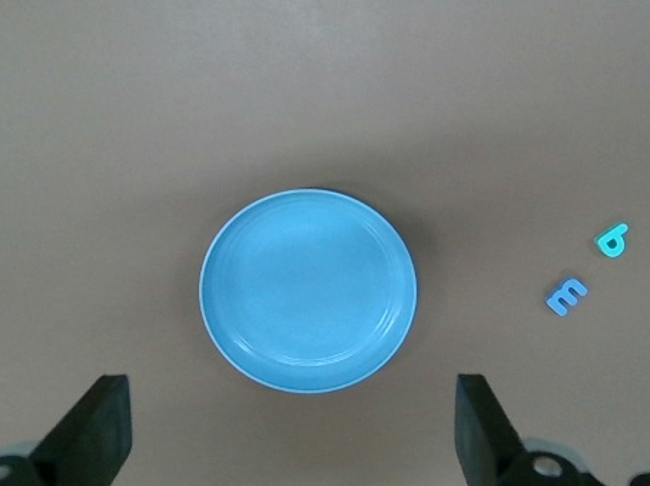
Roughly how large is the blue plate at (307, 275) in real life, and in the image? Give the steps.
Actual span ≈ 19.6 cm
Opposite edges: (201, 290), (415, 290)
Span in the image = 415 - 201 = 214 px
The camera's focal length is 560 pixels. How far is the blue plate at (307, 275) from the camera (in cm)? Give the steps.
Depth = focal length * actual span / span in the image = 560 * 19.6 / 214 = 51.3 cm
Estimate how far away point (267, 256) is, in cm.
51.7
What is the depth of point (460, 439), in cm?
14.5
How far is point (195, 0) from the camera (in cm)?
48.0
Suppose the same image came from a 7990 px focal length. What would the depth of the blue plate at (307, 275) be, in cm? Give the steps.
Depth = focal length * actual span / span in the image = 7990 * 19.6 / 214 = 731.8 cm
